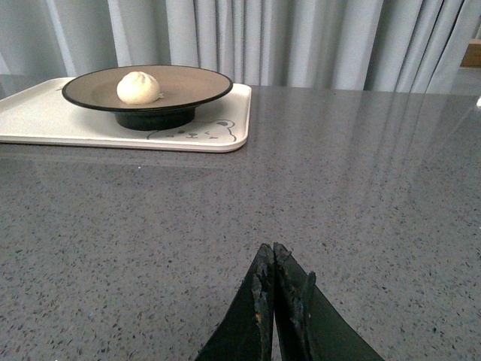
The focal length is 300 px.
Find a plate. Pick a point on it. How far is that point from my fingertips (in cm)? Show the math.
Where the fingertips would meet: pixel (264, 251), depth ≈ 10.0 cm
Plate: pixel (188, 86), depth ≈ 47.0 cm
Ahead = object depth − fingertip depth = 47.0 − 10.0 = 37.0 cm
Right of the fingertips ≈ -9.0 cm
Down from the fingertips ≈ -17.6 cm
Total distance = √(ahead² + right² + down²) = √(37.0² + (-9.0)² + (-17.6)²) = 41.9 cm
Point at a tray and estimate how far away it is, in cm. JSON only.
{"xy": [37, 116], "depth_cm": 44.0}
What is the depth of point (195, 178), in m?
0.304
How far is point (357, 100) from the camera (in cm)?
55.7
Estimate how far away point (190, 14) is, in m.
0.547
